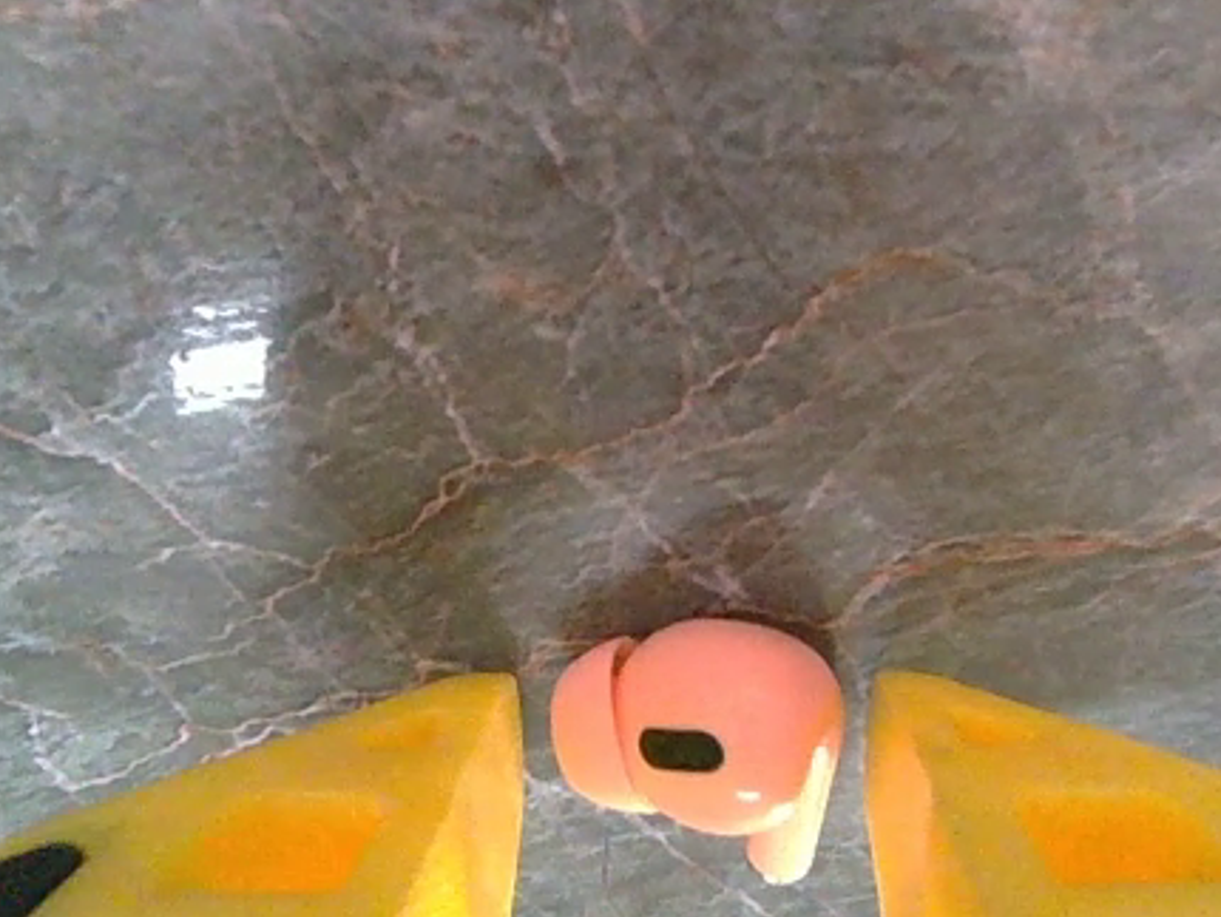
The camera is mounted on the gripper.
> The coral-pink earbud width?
22 millimeters
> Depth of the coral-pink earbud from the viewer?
81 millimeters
